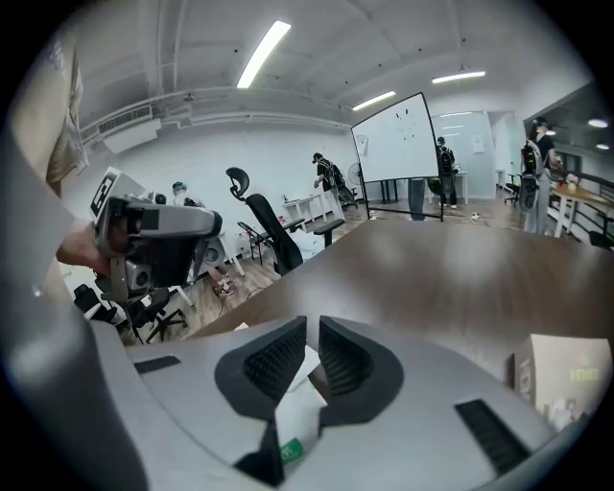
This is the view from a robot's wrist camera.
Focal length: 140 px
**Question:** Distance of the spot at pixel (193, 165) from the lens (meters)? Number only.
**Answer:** 2.09

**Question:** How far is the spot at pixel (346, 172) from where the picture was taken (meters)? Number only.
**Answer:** 4.64

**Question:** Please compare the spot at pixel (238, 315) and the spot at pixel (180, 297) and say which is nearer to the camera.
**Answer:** spot at pixel (238, 315)

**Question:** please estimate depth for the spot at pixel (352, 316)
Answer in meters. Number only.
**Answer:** 0.21

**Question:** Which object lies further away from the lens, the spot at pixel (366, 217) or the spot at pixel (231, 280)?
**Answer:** spot at pixel (366, 217)

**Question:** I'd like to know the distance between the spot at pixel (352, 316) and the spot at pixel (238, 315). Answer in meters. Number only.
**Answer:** 0.23

